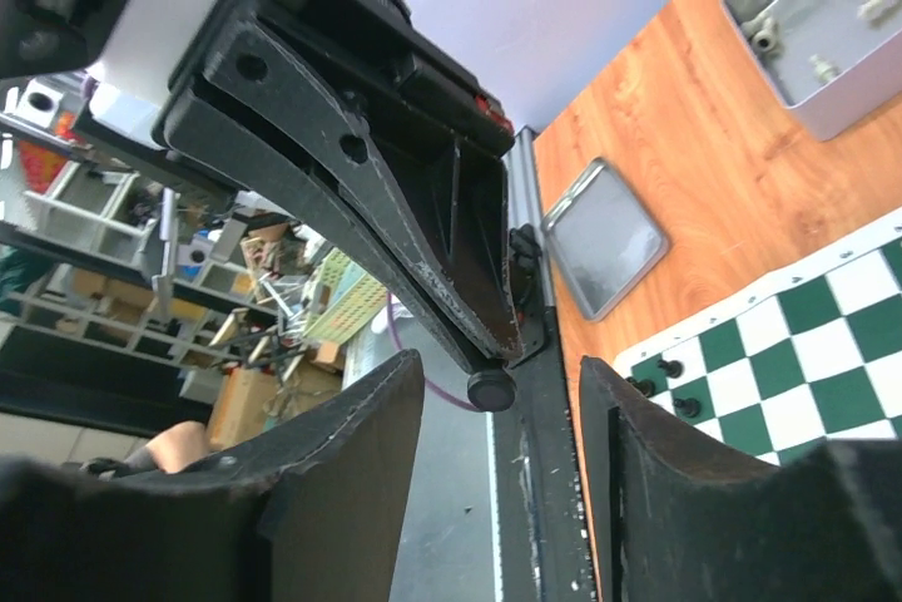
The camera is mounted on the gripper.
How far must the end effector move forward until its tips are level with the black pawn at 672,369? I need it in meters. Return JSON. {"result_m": 0.164}
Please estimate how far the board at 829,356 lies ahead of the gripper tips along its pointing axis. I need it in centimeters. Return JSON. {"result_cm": 12.2}
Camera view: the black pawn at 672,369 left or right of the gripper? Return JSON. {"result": "right"}
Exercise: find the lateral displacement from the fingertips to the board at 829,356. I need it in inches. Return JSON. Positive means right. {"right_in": 8.5}
